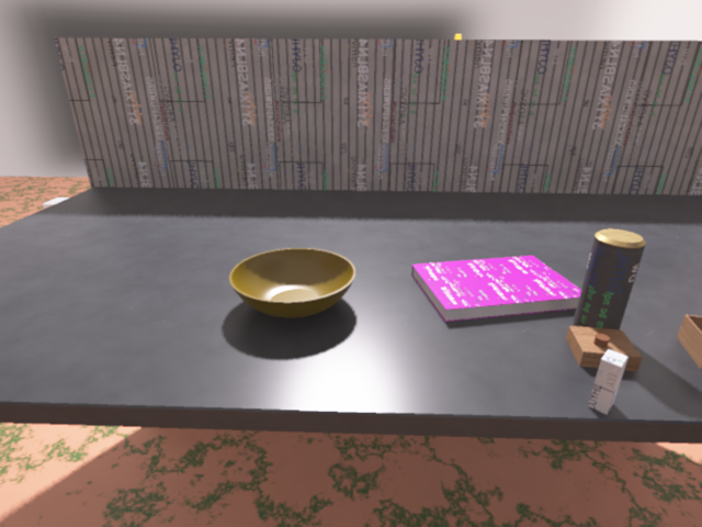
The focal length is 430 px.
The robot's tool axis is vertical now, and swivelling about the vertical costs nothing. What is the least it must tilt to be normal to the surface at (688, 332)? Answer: 90 deg
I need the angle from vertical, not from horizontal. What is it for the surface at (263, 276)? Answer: 43 deg
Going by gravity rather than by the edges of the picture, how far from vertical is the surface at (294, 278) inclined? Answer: 54 deg
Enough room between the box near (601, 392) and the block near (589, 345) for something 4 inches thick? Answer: no
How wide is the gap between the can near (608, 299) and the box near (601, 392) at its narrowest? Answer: 4 inches
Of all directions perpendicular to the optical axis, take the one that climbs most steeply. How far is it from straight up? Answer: 24 deg
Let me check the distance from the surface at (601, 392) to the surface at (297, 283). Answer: 17 inches
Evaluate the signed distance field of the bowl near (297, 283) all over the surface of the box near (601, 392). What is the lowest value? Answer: 12 inches
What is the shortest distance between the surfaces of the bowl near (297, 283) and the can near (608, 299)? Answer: 12 inches
